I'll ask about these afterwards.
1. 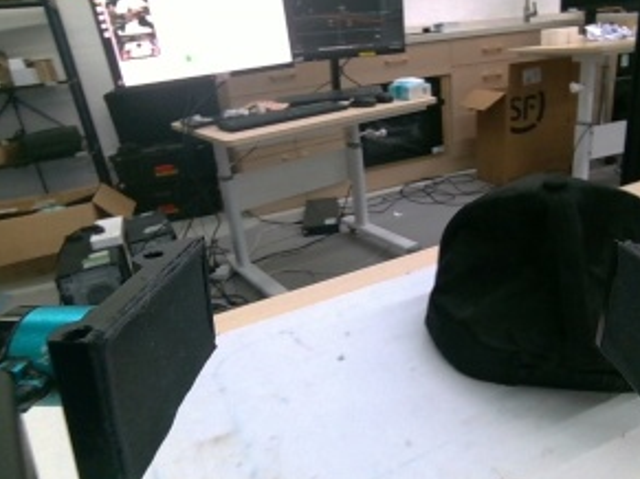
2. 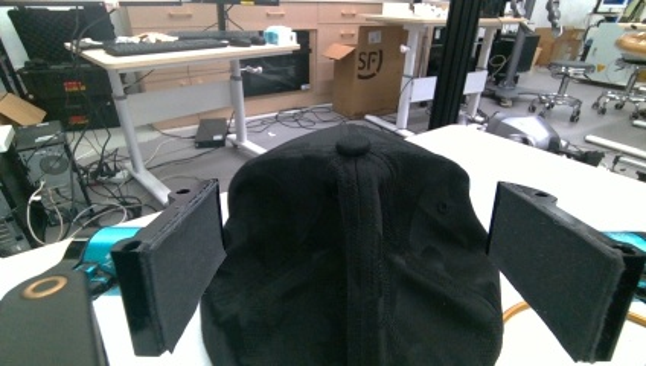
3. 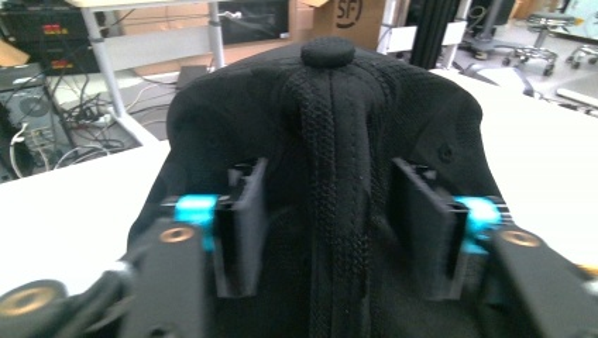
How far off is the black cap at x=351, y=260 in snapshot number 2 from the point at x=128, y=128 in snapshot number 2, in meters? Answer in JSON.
{"answer_m": 1.59}

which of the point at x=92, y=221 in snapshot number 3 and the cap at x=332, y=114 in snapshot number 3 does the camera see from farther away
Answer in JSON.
{"answer": "point at x=92, y=221 in snapshot number 3"}

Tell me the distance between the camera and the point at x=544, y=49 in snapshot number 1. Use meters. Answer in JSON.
{"answer_m": 2.09}

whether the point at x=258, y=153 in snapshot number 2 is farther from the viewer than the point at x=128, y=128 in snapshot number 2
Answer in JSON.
{"answer": true}

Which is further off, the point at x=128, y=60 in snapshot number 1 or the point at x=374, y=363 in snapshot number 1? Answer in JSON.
{"answer": "point at x=128, y=60 in snapshot number 1"}

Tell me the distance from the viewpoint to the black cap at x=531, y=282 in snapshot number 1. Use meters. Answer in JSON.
{"answer_m": 0.32}

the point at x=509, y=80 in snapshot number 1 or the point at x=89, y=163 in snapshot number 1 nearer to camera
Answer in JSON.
{"answer": "point at x=509, y=80 in snapshot number 1"}

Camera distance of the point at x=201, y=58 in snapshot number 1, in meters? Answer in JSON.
{"answer_m": 1.59}

